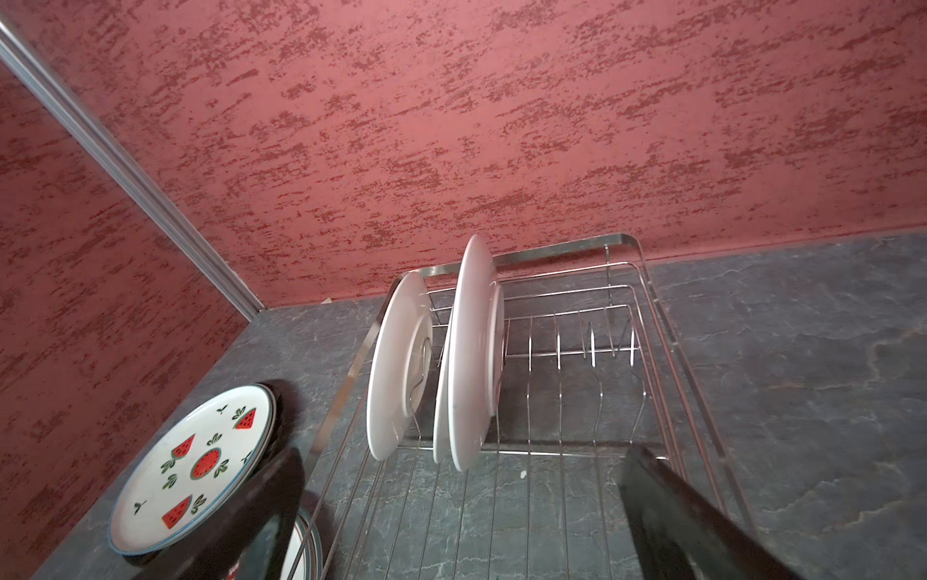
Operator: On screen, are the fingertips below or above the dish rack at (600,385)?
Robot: below
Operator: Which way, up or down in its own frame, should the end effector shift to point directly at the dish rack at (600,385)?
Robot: down
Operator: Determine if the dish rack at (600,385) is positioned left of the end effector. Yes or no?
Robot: no
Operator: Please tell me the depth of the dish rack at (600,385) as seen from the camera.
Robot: approximately 361 millimeters
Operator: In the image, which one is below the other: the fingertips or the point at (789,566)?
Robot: the point at (789,566)
